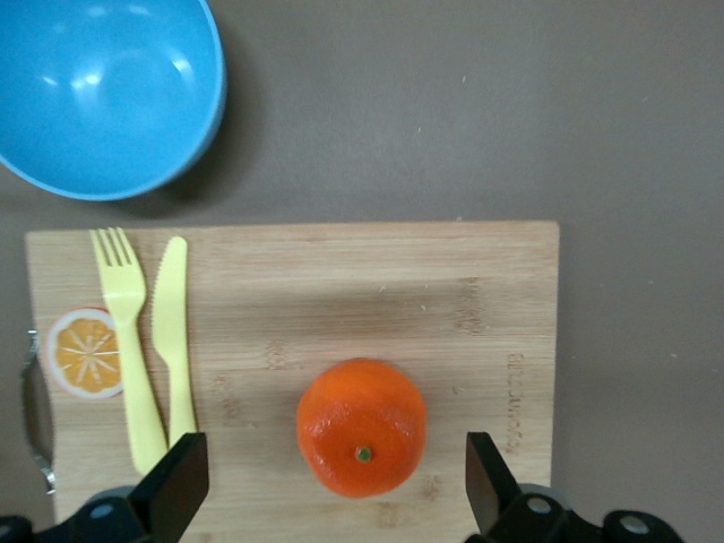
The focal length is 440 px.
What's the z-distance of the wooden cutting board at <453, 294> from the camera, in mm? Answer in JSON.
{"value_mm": 275}
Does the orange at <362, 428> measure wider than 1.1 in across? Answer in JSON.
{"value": true}
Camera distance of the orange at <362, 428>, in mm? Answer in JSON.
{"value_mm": 227}
